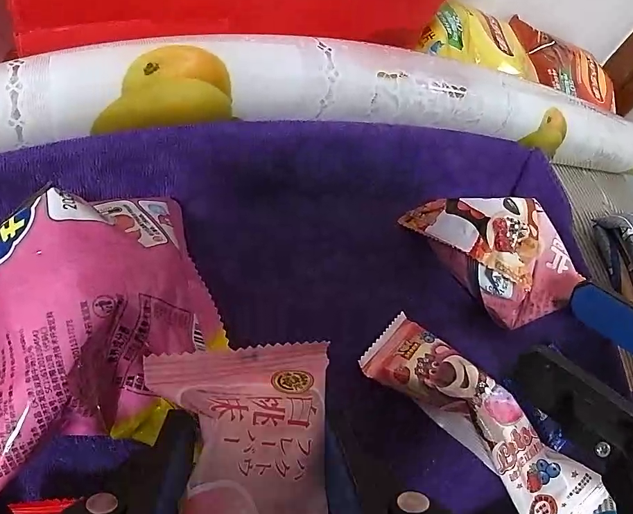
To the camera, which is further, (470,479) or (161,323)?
(470,479)

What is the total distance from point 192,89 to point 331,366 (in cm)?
12.1

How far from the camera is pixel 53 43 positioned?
15.2cm

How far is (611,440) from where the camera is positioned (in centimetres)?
9.1

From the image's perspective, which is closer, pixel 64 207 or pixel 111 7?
pixel 64 207

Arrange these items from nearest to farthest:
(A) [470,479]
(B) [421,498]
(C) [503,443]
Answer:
1. (B) [421,498]
2. (C) [503,443]
3. (A) [470,479]

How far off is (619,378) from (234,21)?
0.280 meters

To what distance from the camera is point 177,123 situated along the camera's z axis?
15.2 cm

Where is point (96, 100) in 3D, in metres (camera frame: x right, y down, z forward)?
(-0.075, -0.059, 0.130)

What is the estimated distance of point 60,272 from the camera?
90 mm

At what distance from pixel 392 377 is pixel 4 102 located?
18.2 centimetres

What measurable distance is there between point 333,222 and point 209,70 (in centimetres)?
9.1

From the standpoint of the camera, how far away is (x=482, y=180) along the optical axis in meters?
0.242

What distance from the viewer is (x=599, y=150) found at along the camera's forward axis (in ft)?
1.037

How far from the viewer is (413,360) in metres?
0.168

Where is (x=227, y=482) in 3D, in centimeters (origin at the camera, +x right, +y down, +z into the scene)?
(-2.1, 5.5, 9.2)

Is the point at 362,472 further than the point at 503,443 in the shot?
No

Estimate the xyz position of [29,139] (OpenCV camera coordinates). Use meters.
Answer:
(-0.101, -0.047, 0.125)

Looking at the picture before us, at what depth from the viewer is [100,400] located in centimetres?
9.7

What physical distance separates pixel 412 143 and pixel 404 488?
0.564ft

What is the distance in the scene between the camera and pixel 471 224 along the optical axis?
0.188m

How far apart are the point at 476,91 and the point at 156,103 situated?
16.8 centimetres

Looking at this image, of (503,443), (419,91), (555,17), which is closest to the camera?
(503,443)
